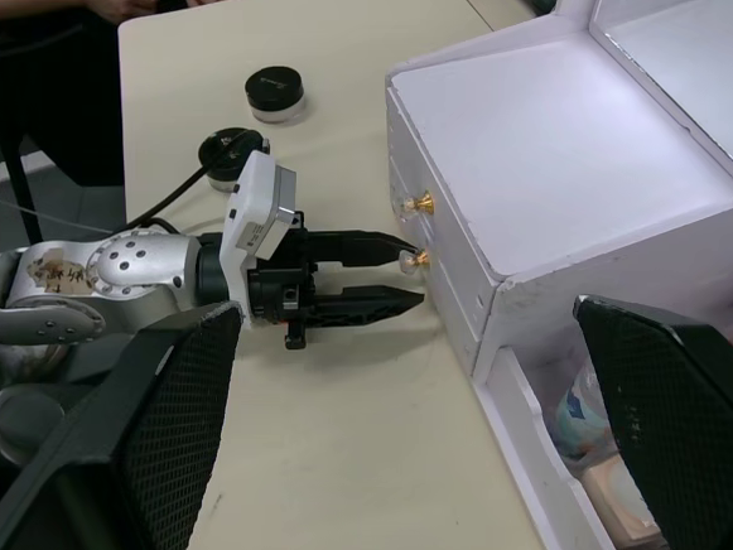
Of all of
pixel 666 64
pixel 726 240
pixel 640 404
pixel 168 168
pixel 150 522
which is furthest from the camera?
pixel 168 168

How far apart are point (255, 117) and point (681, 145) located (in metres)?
0.35

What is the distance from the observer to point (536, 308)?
232 millimetres

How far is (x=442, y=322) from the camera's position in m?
0.34

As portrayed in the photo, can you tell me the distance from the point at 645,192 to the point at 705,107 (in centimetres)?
6.5

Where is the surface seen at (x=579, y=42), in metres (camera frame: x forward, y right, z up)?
(0.307, 0.132, 0.144)

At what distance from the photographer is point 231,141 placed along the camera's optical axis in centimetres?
40.7

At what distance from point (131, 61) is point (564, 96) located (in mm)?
461

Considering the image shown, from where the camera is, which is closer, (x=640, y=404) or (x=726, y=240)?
(x=640, y=404)

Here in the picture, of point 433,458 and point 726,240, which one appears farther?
point 433,458

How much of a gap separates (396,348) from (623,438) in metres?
0.24

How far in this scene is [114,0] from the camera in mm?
837

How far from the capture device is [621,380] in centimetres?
8.9

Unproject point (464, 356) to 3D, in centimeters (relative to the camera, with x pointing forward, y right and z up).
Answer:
(30.4, 6.0, -4.9)

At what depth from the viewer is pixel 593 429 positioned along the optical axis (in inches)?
8.76

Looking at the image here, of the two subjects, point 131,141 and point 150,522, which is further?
point 131,141

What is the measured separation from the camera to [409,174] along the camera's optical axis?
304mm

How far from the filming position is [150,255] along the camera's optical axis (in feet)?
0.96

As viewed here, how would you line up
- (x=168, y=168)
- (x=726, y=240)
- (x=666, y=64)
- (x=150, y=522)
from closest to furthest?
(x=150, y=522), (x=726, y=240), (x=666, y=64), (x=168, y=168)

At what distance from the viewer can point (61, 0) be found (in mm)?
834

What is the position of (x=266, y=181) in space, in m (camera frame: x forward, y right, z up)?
(0.252, -0.050, 0.048)

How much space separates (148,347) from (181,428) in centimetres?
1.2

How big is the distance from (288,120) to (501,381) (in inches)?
12.46
